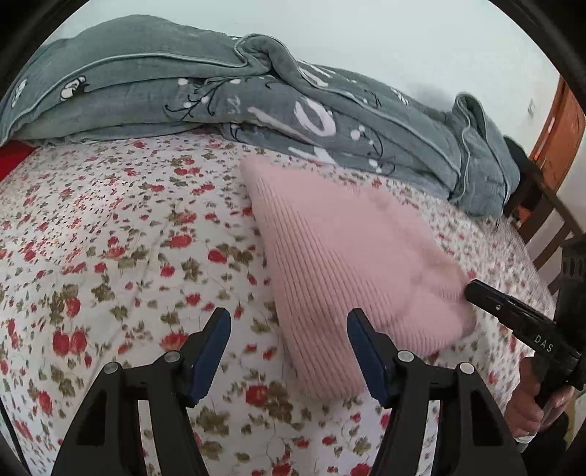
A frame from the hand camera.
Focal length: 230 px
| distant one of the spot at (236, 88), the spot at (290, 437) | The spot at (236, 88). |
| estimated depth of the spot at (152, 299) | 0.16 m. |
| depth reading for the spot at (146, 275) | 0.17 m. |
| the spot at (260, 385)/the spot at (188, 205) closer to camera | The spot at (260, 385). |
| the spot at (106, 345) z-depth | 0.12 m. |
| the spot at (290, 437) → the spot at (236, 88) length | 0.48 m. |
